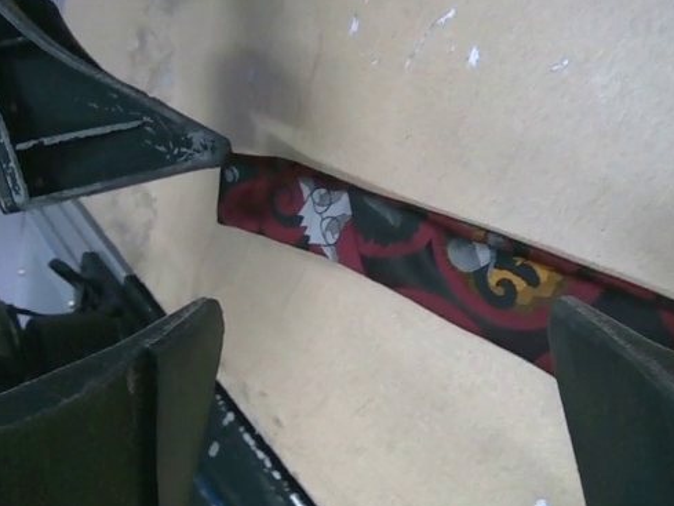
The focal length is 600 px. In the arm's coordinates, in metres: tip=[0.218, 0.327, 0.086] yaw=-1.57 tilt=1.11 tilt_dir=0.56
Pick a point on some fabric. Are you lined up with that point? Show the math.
Fabric: at (476, 276)
Spot straight below the gripper: (536, 290)
Error right in the image ≈ -0.024 m
Error up in the image ≈ 0.003 m
Image right, in the arm's axes = (cos(yaw), sin(yaw)) = (cos(-1.57), sin(-1.57)) = (0.001, -1.000)
Image up, in the arm's axes = (-sin(yaw), cos(yaw)) = (1.000, 0.001)
Move = error right · image right + error up · image up = -0.024 · (0.001, -1.000) + 0.003 · (1.000, 0.001) = (0.003, 0.024) m
New position = tip + move = (0.218, 0.327) + (0.003, 0.024) = (0.221, 0.351) m
Length of the move = √(0.003² + 0.024²) = 0.024 m
Lined up (within 0.02 m)? 0.024 ≥ 0.02, so no
